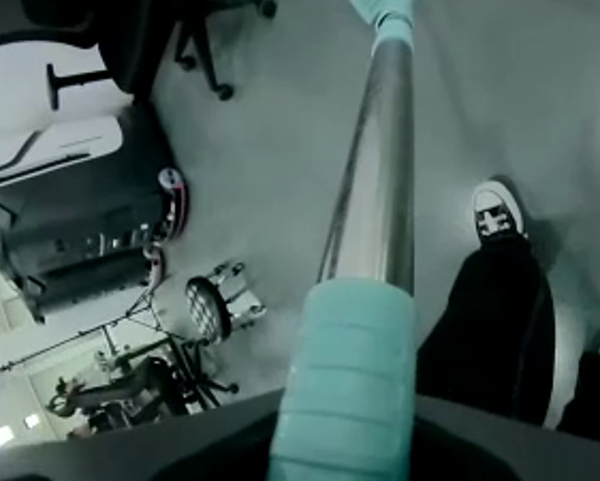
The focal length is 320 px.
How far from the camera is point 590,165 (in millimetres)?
487

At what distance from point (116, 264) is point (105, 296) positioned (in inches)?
14.33

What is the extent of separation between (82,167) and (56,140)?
0.222 metres

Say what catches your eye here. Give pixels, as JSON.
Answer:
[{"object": "teal ribbed mop handle", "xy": [338, 424]}, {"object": "pole", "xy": [379, 165]}]

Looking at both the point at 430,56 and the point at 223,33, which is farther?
the point at 223,33

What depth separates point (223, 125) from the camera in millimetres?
1364

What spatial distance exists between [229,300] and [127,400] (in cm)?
108.8

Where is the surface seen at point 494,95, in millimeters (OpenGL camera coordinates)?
(424, 322, -592)

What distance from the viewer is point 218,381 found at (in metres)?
2.343

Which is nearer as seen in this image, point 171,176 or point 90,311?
point 171,176

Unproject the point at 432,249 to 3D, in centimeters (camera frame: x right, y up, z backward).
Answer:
(35.3, -2.6, -81.8)

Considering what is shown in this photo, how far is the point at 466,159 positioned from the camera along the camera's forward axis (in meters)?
0.682

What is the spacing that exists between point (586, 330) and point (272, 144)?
112.7 centimetres

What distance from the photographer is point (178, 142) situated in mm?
1722

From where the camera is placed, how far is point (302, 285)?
127.1cm

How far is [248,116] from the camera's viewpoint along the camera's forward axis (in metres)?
1.224

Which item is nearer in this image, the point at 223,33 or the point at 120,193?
the point at 223,33

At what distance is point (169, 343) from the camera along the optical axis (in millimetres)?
2771
